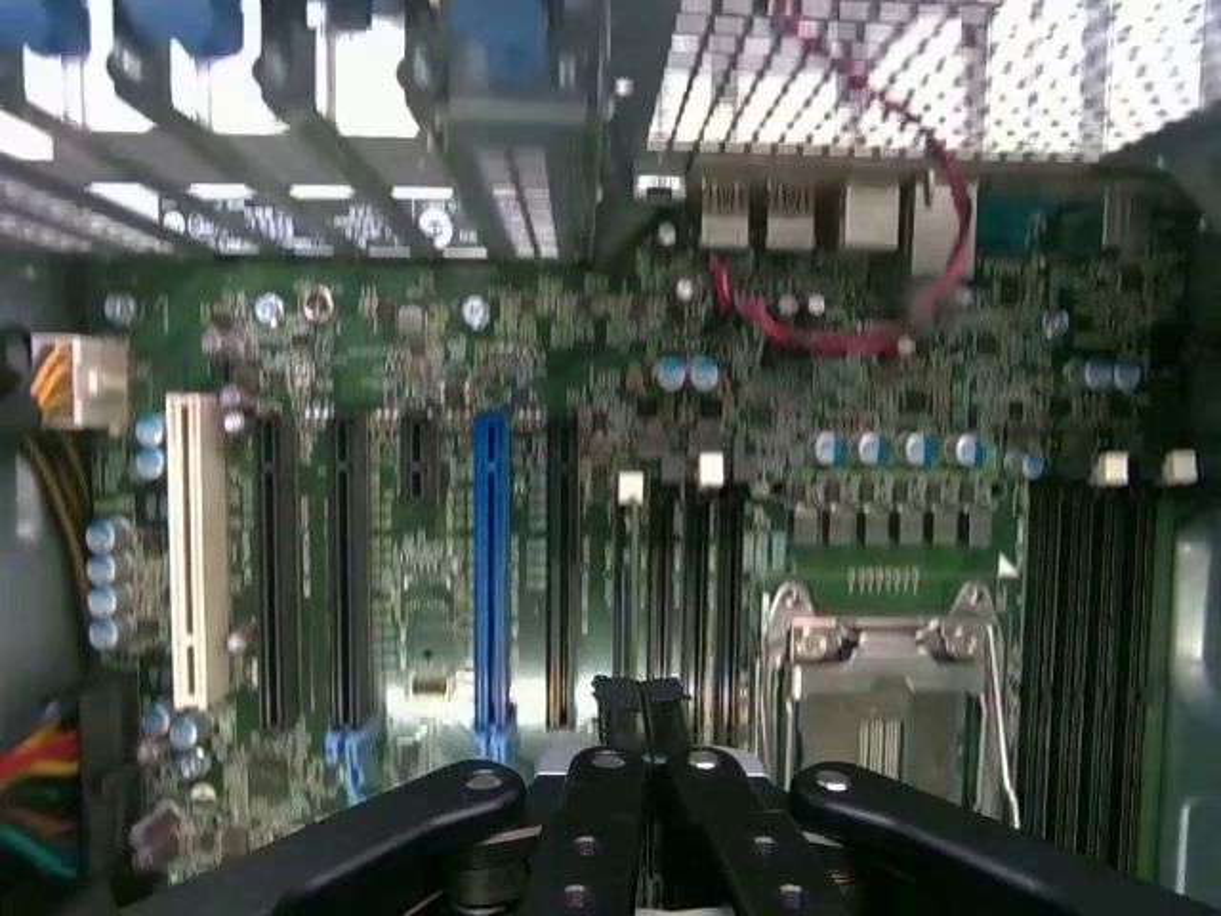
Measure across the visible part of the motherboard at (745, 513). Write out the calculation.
Real size: about 29.7 cm
Endpoints: (94, 558), (1126, 488)
Size in the image = sqrt((1126 - 94)^2 + (558 - 488)^2) = 1034 px
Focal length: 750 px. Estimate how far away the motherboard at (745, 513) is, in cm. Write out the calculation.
Depth = focal length * real size / size in the image = 750 * 29.7 / 1034 = 21.5 cm
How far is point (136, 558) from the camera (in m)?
0.22
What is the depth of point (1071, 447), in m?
0.22
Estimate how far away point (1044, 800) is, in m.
0.23
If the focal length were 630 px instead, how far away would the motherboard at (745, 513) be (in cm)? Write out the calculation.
Depth = focal length * real size / size in the image = 630 * 29.7 / 1034 = 18.1 cm
